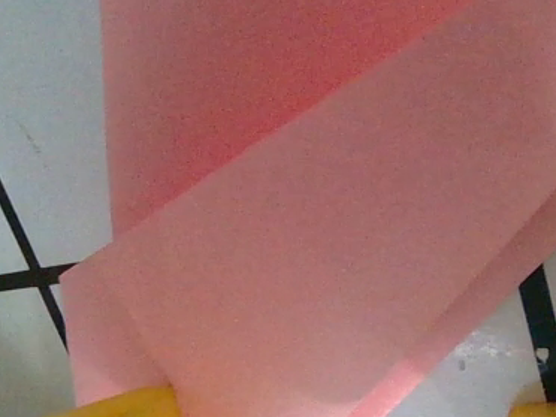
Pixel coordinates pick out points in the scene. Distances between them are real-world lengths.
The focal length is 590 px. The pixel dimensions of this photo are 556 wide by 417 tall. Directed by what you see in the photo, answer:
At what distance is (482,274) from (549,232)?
0.034 ft

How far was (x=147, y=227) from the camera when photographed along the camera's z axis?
4.02 inches

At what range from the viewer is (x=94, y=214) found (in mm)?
108

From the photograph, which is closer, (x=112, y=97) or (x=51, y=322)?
(x=112, y=97)

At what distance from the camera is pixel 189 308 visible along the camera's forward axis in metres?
0.10

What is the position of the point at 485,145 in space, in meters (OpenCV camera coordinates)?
(0.024, -0.007, 0.067)

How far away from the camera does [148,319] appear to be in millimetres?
110

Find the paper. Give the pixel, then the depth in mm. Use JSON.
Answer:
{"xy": [356, 177], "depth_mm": 78}

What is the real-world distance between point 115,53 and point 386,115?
44mm

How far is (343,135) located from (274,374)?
0.04 meters

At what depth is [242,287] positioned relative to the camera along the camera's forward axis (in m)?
0.10

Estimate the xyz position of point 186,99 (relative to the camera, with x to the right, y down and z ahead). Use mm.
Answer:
(-13, -16, 88)

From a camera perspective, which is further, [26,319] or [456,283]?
[26,319]

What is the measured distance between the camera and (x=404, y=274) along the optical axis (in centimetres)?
7.9

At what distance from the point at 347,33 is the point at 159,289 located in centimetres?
5.8

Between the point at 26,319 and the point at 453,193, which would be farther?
the point at 26,319

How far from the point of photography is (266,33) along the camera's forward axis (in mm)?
78

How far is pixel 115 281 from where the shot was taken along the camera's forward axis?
4.39 inches
